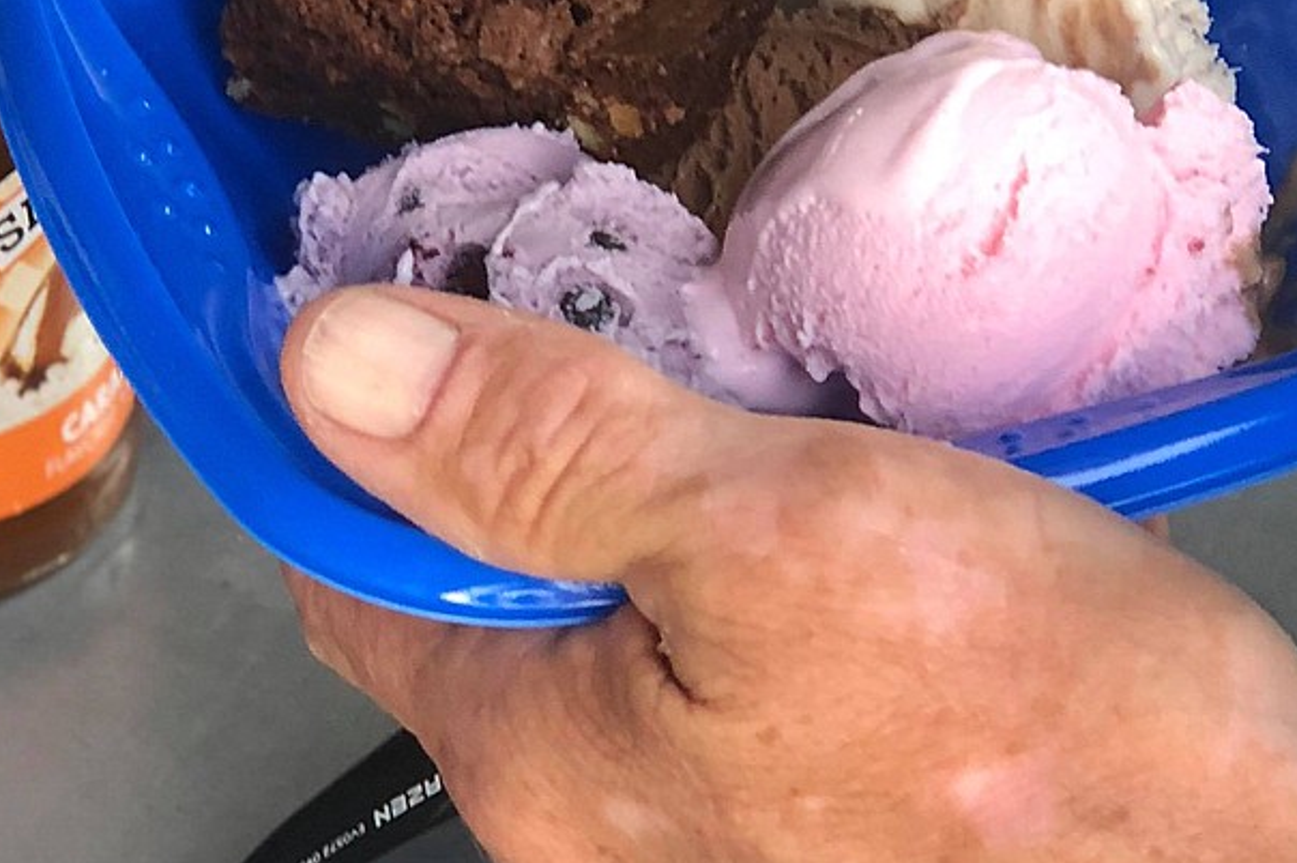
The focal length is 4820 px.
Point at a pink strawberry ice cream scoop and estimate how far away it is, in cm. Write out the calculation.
Position in the image: (991, 243)
Edge pixels: (694, 286), (1268, 207)
Span in pixels = sqrt((1268 - 694)**2 + (286 - 207)**2) = 579 px
Physical span ~ 6.6 cm
Depth = focal length * physical span / span in pixels = 4820 * 6.6 / 579 = 54.9 cm
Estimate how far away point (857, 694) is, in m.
0.523
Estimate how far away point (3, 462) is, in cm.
63.8
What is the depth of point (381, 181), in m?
0.571
